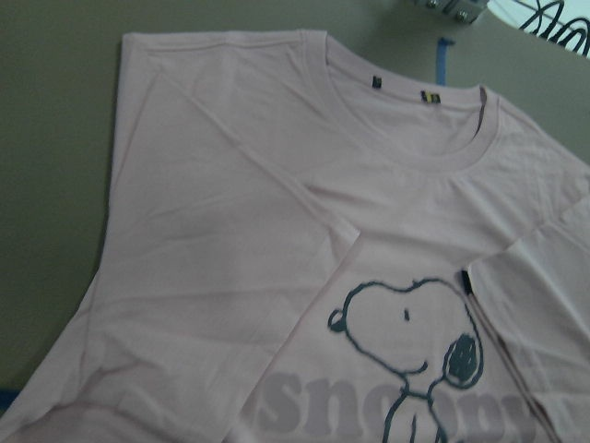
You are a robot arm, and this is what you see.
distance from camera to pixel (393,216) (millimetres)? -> 327 mm
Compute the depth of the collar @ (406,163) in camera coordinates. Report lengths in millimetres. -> 346 mm
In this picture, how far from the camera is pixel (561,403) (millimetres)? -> 321 mm
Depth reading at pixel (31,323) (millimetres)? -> 232 mm
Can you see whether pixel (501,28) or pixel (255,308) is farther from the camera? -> pixel (501,28)
